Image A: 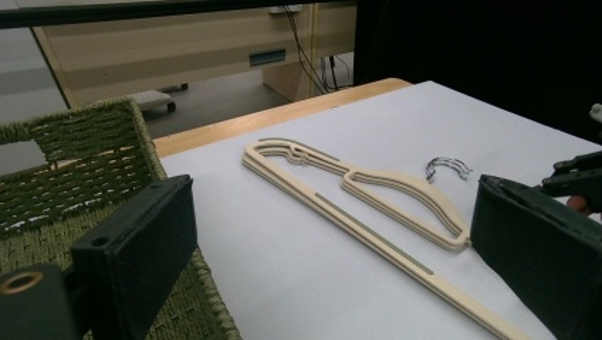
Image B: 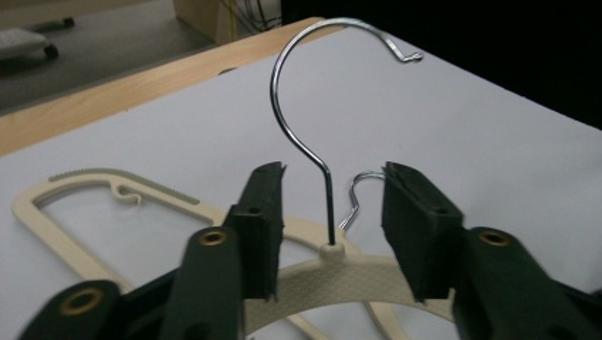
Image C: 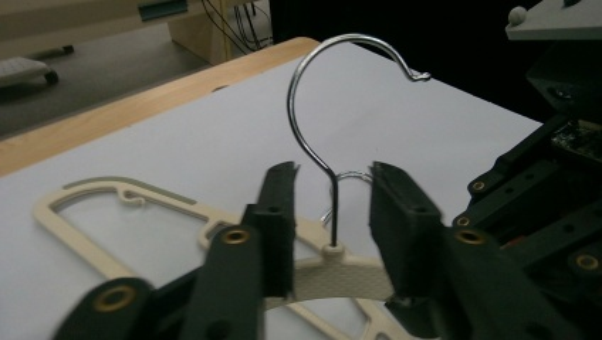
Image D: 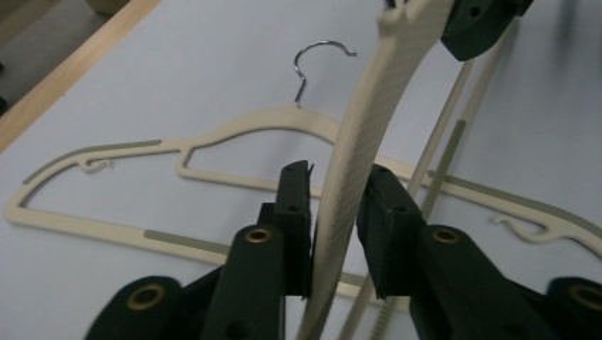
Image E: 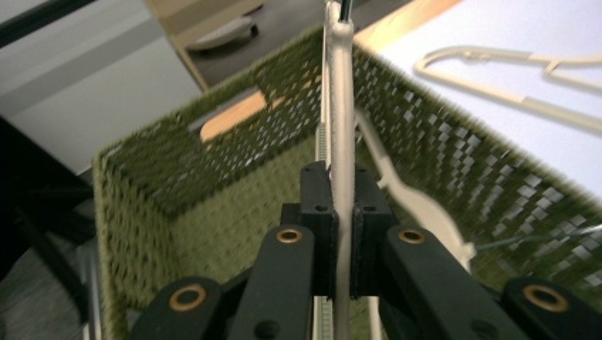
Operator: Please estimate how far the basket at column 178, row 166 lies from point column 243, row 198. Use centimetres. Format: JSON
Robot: {"value_cm": 7.8}
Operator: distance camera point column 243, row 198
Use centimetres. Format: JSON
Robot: {"value_cm": 35.2}
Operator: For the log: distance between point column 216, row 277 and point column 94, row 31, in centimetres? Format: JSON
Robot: {"value_cm": 117.5}
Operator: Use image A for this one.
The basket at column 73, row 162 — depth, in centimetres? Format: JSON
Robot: {"value_cm": 31.6}
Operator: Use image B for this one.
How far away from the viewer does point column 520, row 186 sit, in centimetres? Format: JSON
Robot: {"value_cm": 28.7}
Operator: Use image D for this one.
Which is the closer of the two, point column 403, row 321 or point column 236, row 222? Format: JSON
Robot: {"value": "point column 403, row 321"}
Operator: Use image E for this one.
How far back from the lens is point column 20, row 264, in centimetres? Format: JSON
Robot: {"value_cm": 122.3}
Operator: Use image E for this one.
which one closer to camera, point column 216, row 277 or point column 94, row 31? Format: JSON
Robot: {"value": "point column 216, row 277"}
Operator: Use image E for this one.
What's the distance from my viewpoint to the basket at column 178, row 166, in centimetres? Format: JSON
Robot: {"value_cm": 32.5}
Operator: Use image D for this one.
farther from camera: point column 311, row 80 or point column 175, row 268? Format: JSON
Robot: {"value": "point column 311, row 80"}
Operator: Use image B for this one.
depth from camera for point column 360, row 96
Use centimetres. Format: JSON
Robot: {"value_cm": 36.5}
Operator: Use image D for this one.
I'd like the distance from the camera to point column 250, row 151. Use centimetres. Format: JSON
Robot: {"value_cm": 23.0}
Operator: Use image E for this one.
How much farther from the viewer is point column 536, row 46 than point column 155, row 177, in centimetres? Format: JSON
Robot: {"value_cm": 5.9}
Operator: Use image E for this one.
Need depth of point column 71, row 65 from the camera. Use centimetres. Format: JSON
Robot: {"value_cm": 110.5}
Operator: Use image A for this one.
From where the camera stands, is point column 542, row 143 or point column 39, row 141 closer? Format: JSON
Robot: {"value": "point column 39, row 141"}
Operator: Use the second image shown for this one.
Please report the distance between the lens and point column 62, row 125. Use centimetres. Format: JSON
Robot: {"value_cm": 32.5}
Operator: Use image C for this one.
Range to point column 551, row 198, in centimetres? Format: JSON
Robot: {"value_cm": 13.2}
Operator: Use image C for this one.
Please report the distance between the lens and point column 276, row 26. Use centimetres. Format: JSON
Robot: {"value_cm": 141.5}
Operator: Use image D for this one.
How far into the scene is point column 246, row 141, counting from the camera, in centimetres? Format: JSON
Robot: {"value_cm": 23.5}
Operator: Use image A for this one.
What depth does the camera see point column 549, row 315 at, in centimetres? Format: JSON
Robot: {"value_cm": 6.9}
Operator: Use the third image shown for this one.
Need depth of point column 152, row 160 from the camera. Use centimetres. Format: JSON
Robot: {"value_cm": 31.6}
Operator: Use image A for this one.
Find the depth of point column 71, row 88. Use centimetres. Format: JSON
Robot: {"value_cm": 120.7}
